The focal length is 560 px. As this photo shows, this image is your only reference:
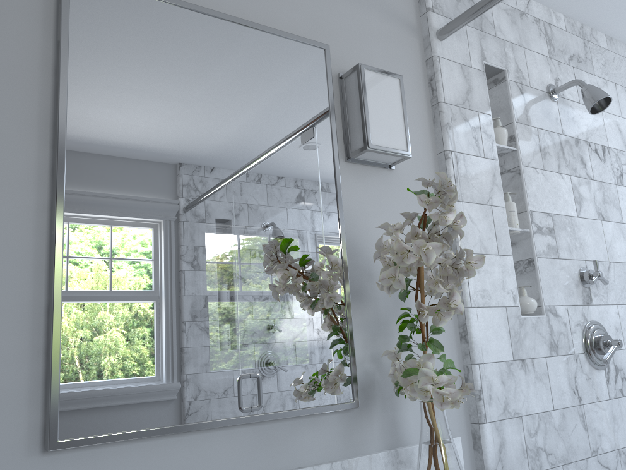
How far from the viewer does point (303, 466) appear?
128 cm

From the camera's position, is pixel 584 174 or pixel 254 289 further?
pixel 584 174

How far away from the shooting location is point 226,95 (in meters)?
1.35

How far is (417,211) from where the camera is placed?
1.66m

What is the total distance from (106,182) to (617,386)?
3.99 meters

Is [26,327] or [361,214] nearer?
[26,327]

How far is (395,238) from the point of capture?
1243mm

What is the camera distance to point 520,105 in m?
5.34

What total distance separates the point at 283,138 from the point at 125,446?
0.79 m

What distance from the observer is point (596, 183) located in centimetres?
484

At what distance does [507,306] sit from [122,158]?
3974mm

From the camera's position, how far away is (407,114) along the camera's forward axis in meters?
1.73

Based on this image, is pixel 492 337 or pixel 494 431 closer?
pixel 494 431

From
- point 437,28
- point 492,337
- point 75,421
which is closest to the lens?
point 75,421

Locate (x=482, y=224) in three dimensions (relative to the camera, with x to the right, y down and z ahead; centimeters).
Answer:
(151, -9, 500)

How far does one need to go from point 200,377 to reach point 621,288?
4.14 meters

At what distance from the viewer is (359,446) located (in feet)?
4.50

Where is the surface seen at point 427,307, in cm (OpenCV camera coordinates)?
(26, 17, 128)

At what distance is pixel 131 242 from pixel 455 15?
1385mm

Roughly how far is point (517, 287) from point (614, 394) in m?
1.05

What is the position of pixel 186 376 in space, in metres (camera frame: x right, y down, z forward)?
(-0.26, 0.29, 1.14)

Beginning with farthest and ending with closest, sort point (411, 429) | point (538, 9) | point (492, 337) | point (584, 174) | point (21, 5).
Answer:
point (538, 9) > point (584, 174) > point (492, 337) > point (411, 429) > point (21, 5)

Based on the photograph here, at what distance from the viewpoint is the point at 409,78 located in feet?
5.80
